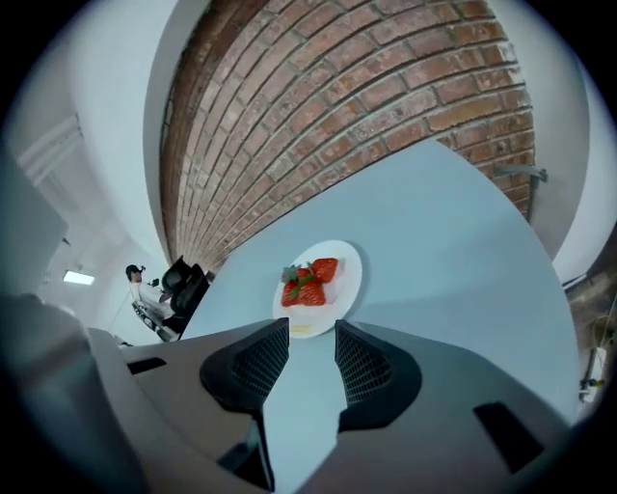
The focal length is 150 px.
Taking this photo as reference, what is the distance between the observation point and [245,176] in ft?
1.623

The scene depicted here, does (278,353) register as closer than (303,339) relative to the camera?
Yes

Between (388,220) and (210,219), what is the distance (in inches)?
37.28

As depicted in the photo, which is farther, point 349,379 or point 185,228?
point 185,228

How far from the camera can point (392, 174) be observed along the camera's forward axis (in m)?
0.258

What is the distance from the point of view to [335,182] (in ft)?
1.384

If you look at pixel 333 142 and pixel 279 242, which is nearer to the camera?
pixel 333 142

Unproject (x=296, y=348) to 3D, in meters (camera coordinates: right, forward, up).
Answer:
(-0.016, 0.160, -0.127)

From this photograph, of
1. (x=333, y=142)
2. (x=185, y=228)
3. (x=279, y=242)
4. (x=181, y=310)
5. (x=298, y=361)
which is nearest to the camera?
(x=298, y=361)

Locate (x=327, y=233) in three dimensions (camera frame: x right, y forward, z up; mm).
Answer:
(36, 287, 28)

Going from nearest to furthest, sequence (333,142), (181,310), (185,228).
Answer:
(333,142), (181,310), (185,228)

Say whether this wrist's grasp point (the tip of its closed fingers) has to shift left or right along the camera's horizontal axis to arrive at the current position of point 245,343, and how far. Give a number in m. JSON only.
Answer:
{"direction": "left", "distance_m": 0.025}

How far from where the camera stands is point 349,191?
33.5cm

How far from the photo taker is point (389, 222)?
192mm

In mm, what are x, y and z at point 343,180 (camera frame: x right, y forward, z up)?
(103, 402, 196)

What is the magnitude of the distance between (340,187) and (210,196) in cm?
64.8

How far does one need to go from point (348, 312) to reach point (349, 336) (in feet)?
0.235

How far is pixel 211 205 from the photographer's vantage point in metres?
0.690

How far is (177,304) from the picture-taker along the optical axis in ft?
2.548

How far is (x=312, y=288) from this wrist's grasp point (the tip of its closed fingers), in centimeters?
6.1

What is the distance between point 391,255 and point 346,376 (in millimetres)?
134

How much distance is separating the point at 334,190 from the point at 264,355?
41.5cm

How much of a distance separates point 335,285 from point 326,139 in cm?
37.1

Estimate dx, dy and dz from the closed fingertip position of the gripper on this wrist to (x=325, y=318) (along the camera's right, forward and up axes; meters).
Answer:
(0.025, 0.044, -0.026)

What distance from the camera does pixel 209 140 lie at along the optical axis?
1.327 feet

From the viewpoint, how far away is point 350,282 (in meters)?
0.157

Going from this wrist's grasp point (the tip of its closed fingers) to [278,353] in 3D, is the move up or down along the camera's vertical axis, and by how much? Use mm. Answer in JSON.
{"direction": "down", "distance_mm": 21}
